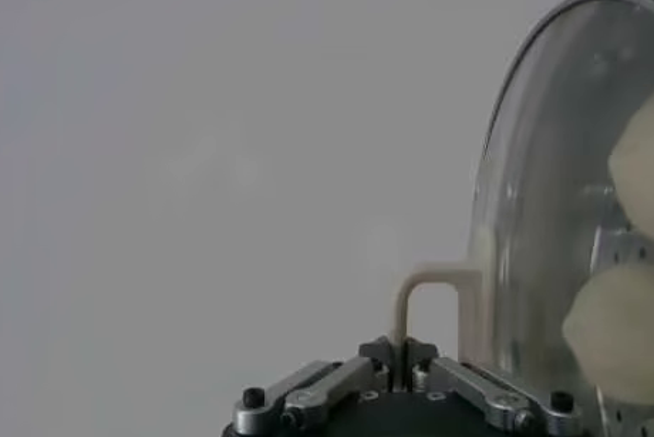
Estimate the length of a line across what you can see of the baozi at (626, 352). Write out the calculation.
Actual span ≈ 7.2 cm
Opposite edges: (626, 264), (626, 402)
Span in the image = 402 − 264 = 138 px
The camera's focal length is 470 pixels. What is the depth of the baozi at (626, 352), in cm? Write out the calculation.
Depth = focal length × actual span / span in the image = 470 × 7.2 / 138 = 24.5 cm
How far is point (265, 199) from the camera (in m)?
0.522
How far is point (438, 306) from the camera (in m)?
0.517
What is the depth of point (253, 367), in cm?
51.7
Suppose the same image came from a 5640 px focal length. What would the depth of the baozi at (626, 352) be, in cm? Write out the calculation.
Depth = focal length × actual span / span in the image = 5640 × 7.2 / 138 = 294.3 cm
